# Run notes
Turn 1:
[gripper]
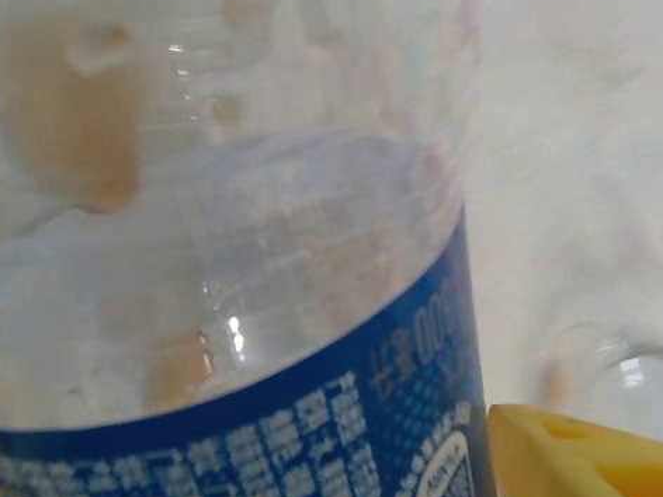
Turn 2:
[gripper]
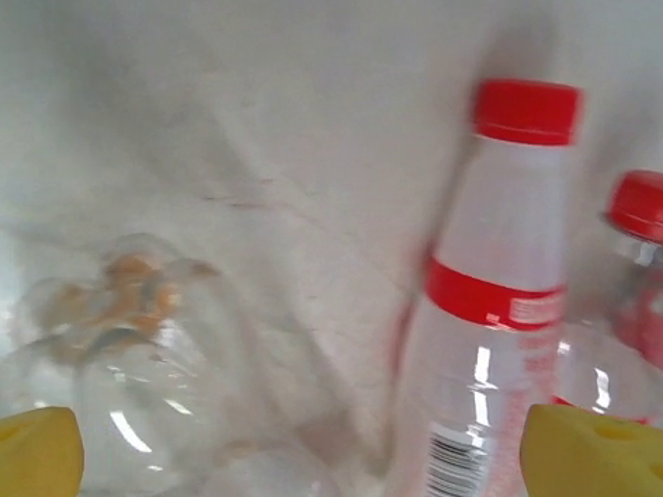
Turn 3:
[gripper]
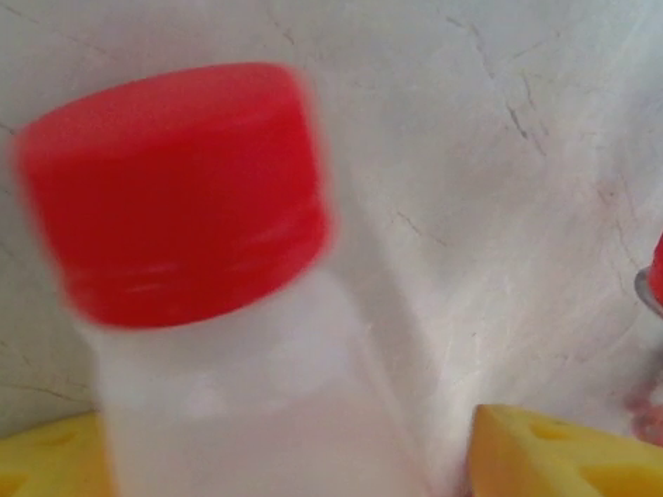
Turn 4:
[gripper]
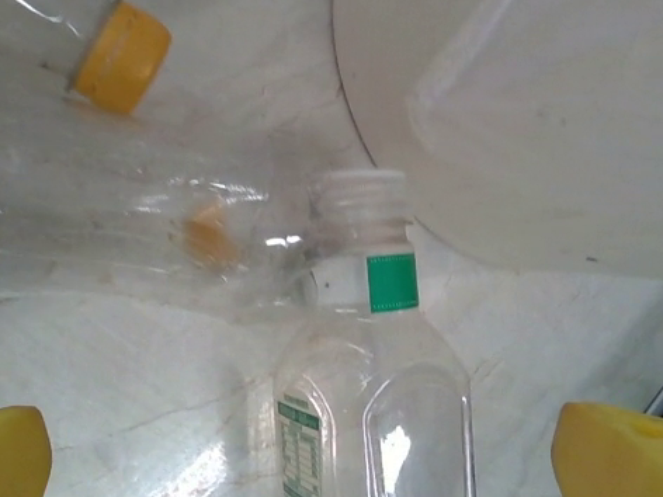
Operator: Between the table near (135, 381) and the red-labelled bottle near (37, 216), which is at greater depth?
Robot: table
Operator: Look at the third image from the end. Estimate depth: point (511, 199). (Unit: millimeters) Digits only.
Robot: 175
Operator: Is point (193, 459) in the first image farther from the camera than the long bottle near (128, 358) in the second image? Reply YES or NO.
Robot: NO
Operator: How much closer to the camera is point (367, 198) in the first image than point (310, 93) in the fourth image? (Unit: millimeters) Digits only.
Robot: 86
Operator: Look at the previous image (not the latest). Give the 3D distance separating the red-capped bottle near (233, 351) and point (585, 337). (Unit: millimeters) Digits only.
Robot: 109
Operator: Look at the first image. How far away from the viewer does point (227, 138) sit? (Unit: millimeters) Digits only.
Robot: 113
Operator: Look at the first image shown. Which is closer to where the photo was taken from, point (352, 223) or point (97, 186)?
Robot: point (97, 186)
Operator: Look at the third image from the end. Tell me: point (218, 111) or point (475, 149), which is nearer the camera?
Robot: point (218, 111)
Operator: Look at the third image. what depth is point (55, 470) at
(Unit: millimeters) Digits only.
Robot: 67
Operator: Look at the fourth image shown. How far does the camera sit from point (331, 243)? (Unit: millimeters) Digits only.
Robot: 183
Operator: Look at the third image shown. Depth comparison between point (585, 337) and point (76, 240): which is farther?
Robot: point (585, 337)
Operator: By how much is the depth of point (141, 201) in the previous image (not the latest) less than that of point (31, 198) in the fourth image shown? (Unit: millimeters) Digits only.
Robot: 70
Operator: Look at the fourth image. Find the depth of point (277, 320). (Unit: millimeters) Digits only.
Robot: 210
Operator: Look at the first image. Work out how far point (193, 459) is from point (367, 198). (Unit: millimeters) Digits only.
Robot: 99
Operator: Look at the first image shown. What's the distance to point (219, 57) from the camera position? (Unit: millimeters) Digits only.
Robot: 110
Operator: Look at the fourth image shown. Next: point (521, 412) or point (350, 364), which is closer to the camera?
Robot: point (350, 364)
